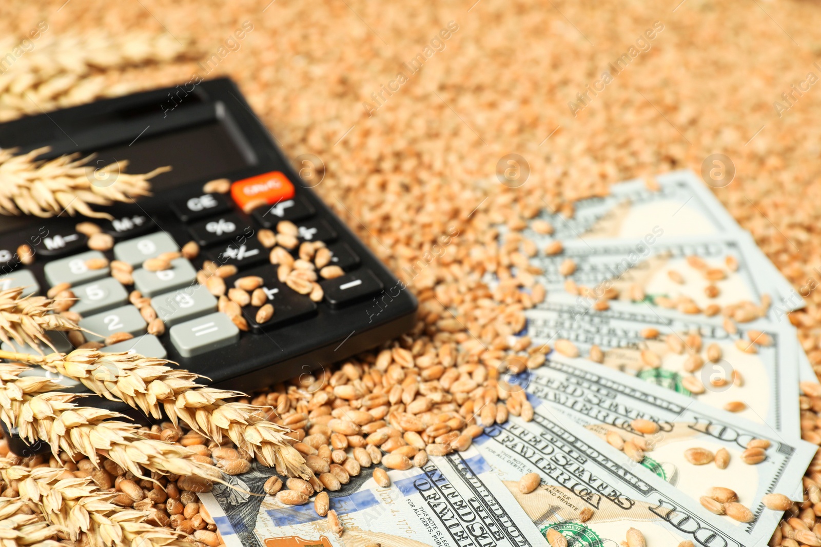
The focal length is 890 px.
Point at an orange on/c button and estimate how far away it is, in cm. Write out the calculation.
Position in the image: (261, 190)
Opposite edges: (231, 196), (292, 184)
Size in pixels = √((292 - 231)² + (196 - 184)²) = 62 px
True size ≈ 1.5 cm
Distance from the camera = focal length · true size / size in pixels = 890 · 1.5 / 62 = 21.5 cm
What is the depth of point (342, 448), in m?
0.177
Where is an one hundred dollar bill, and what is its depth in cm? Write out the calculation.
Position in the image: (663, 225)
Opposite edges: (542, 210), (800, 299)
Size in pixels = √((800 - 542)² + (299 - 210)²) = 273 px
True size ≈ 7.1 cm
Distance from the camera = focal length · true size / size in pixels = 890 · 7.1 / 273 = 23.1 cm
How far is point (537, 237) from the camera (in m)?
0.229
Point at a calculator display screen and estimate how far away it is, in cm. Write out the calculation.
Position in the image: (180, 154)
Opposite edges: (91, 162), (242, 151)
Size in pixels = √((242 - 91)² + (162 - 151)²) = 151 px
True size ≈ 3.7 cm
Distance from the camera = focal length · true size / size in pixels = 890 · 3.7 / 151 = 21.8 cm
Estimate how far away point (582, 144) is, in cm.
25.9
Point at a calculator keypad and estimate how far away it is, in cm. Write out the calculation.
Position in the image: (180, 279)
Opposite edges: (0, 288), (358, 259)
Size in pixels = √((358 - 0)² + (288 - 259)²) = 359 px
True size ≈ 7.5 cm
Distance from the camera = focal length · true size / size in pixels = 890 · 7.5 / 359 = 18.6 cm
